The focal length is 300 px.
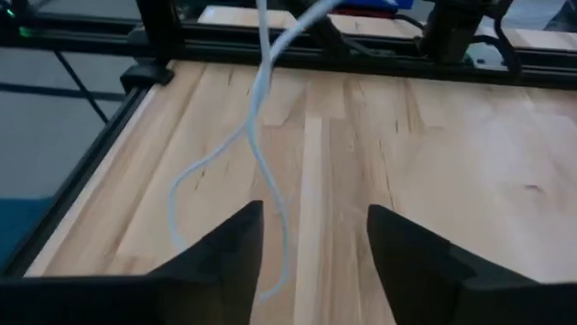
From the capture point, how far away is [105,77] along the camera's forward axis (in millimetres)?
1625

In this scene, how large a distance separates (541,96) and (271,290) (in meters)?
0.406

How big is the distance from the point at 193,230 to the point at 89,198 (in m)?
0.095

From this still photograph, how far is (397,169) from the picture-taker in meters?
0.275

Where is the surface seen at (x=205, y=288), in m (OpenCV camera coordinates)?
(-0.014, 0.021, 0.050)

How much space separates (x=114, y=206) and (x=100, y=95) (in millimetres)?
1565

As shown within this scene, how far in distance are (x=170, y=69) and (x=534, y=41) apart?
21.76 inches

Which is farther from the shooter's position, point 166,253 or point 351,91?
point 351,91

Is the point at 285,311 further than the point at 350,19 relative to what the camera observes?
No

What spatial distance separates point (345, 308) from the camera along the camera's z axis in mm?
192

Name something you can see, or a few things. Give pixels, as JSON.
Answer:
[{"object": "white cord", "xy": [249, 127]}]

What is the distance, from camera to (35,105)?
1.445m

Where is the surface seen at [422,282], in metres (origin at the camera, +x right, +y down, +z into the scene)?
(0.032, 0.029, 0.070)

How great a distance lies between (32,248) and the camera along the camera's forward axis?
21.2cm

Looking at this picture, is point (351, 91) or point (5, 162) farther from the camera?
point (5, 162)

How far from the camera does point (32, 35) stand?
1.275 ft

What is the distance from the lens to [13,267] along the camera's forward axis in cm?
20.2

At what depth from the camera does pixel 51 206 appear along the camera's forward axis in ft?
0.770
